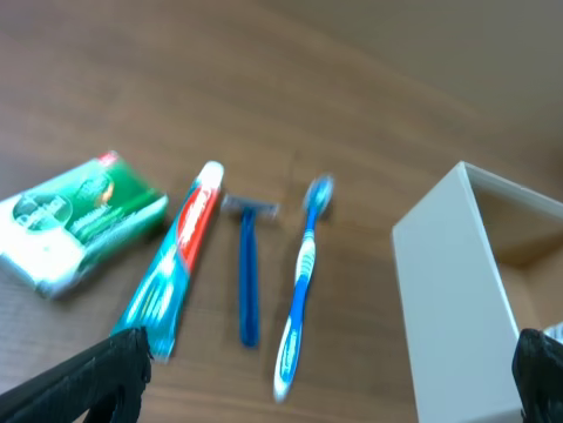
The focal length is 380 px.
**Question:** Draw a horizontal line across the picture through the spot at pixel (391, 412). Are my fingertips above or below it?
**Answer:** above

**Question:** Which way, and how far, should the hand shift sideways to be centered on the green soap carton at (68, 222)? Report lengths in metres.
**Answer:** 0.151 to the left

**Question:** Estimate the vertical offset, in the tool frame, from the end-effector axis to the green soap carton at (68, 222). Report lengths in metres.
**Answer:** 0.028 down

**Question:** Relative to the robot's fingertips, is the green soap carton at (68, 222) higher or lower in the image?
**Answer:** higher

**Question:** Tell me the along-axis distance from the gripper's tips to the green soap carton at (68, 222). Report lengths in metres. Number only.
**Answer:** 0.120

